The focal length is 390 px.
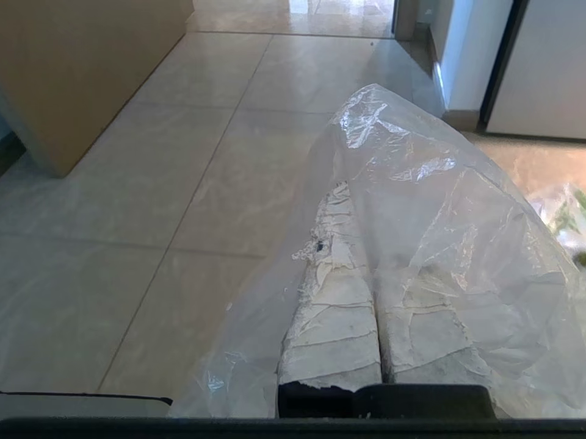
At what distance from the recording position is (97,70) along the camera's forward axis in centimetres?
128.9

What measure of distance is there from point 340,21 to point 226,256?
140.1cm

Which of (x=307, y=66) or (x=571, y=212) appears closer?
(x=571, y=212)

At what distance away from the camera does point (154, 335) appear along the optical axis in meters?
0.832

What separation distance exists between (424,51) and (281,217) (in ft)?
3.499

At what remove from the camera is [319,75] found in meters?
1.510

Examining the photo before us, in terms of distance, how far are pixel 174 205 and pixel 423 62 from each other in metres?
1.112

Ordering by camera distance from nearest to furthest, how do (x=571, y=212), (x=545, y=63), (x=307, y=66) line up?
(x=571, y=212), (x=545, y=63), (x=307, y=66)

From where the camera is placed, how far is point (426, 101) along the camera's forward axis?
1341mm

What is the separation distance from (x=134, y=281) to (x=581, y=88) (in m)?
1.263

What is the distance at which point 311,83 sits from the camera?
1.471 metres

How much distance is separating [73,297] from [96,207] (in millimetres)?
284

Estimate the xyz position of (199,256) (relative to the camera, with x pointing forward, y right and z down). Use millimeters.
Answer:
(965, -222, 88)

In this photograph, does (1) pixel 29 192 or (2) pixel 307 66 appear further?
(2) pixel 307 66

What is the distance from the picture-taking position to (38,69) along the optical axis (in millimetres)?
1076

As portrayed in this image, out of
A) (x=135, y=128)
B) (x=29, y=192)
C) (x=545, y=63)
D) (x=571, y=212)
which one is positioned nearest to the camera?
(x=571, y=212)

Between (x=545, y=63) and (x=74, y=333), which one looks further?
(x=545, y=63)

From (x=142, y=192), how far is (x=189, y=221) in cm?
19.3

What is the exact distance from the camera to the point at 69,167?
1.208 m

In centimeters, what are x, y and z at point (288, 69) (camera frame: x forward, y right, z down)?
(155.4, -1.7, -59.0)

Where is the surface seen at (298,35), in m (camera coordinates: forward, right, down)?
(1.769, 0.025, -0.827)

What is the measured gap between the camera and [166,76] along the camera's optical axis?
157.7 centimetres

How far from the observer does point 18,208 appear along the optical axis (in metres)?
1.123
